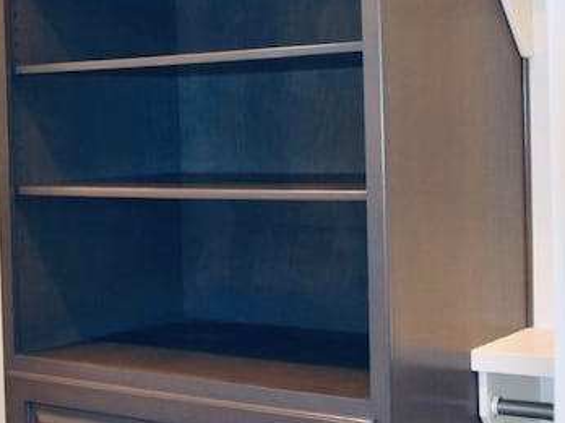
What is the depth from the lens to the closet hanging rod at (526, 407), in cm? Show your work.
Opposite edges: (491, 405), (554, 412)
Real size across the view ≈ 11.1 cm
Size in pixels = √((554 - 491)² + (412 - 405)²) = 63 px
Focal length ≈ 1190 px
Depth = focal length · real size / size in pixels = 1190 · 11.1 / 63 = 209.7 cm
